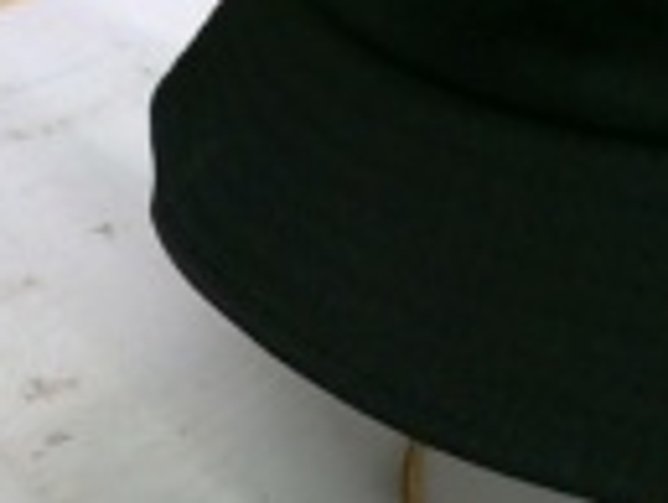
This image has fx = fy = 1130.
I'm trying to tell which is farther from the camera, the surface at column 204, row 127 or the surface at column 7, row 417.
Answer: The surface at column 7, row 417 is deeper.
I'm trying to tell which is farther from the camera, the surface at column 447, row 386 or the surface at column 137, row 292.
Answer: The surface at column 137, row 292 is deeper.
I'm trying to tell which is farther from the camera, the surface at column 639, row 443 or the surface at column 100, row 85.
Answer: The surface at column 100, row 85 is deeper.
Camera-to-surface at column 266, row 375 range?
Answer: Approximately 16.9 in.
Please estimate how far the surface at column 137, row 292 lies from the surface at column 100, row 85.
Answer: Approximately 8.8 in.
